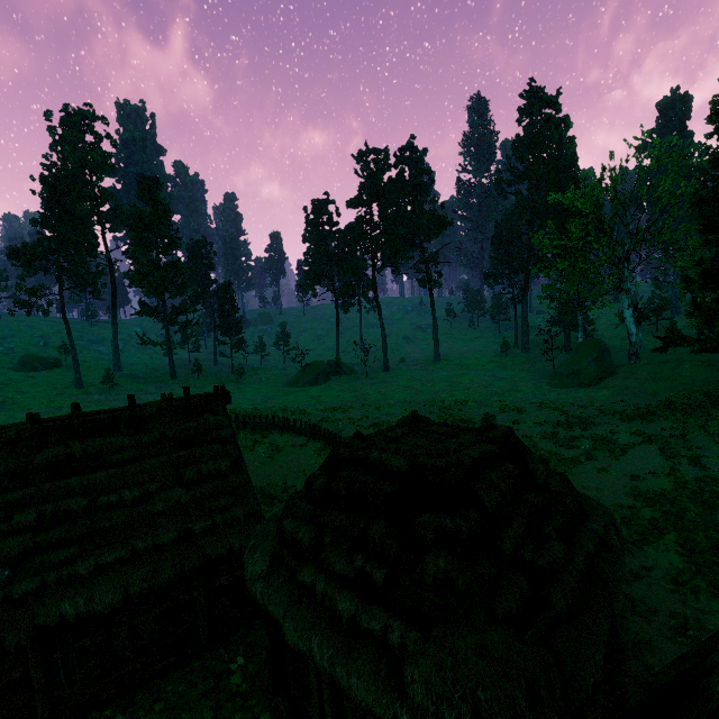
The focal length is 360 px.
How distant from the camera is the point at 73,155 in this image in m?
54.6

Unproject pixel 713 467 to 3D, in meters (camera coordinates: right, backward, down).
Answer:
(18.32, -18.58, 5.60)

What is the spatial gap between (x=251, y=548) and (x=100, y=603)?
523 cm

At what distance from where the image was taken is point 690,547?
12.3m

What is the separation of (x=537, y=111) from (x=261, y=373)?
61978 mm

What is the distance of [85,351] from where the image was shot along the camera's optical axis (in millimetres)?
71125

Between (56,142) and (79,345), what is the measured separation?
121 ft

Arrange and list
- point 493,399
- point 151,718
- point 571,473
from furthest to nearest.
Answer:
point 493,399 → point 571,473 → point 151,718

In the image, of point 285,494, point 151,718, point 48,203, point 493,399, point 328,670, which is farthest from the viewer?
point 48,203

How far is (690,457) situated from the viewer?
19938 millimetres

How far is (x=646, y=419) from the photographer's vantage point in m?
26.7

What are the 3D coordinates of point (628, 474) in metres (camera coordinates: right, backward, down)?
(13.79, -18.42, 5.90)

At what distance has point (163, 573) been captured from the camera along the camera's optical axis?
1073cm

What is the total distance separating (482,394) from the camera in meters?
38.9

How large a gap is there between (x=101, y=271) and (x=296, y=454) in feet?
157

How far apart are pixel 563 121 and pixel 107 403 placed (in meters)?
77.0

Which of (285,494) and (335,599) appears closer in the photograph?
(335,599)

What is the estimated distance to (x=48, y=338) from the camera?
71.9 m

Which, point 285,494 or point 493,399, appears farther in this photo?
point 493,399

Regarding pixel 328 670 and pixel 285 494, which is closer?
pixel 328 670

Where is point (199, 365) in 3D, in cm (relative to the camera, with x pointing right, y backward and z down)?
(-2711, -6088, 105)

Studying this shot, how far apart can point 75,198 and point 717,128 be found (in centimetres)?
7431

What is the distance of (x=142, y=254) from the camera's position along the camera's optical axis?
54781mm
